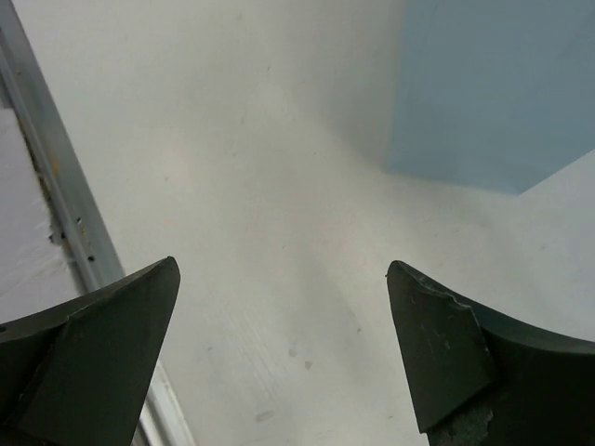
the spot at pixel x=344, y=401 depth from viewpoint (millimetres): 276
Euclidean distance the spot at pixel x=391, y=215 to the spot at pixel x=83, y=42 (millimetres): 357
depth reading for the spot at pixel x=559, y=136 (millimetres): 208
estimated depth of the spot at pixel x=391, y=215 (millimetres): 301
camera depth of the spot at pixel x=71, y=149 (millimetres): 350
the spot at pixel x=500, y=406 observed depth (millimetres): 69
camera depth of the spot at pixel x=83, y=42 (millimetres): 372
